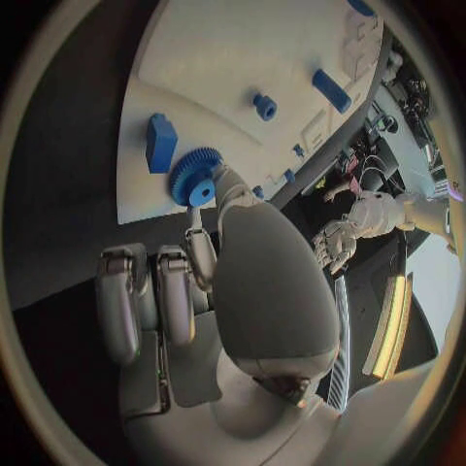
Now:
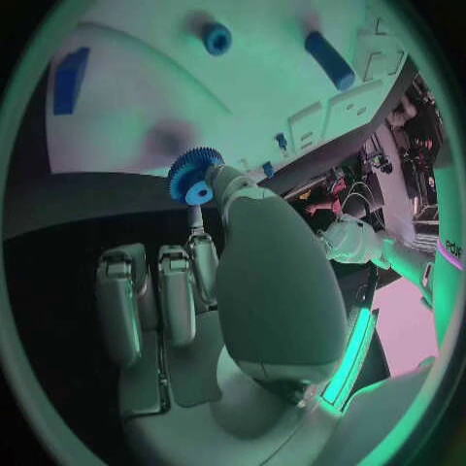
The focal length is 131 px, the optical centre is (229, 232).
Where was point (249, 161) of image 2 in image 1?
[274, 174]
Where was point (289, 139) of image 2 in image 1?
[304, 146]
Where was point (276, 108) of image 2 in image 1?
[292, 129]
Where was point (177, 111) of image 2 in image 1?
[225, 155]
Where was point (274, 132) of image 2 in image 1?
[291, 145]
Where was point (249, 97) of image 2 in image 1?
[275, 131]
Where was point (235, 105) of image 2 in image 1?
[266, 139]
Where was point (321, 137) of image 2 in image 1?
[328, 132]
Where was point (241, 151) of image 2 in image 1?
[268, 169]
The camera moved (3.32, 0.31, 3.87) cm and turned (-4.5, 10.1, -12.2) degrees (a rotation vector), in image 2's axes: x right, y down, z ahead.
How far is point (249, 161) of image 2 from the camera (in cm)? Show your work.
Same point in image 1: (274, 174)
Lens distortion: too large to triangulate
Estimated depth ≈ 22.9 cm
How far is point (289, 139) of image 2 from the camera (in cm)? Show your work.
Same point in image 1: (304, 146)
Lens distortion: too large to triangulate
Estimated depth ≈ 19.0 cm
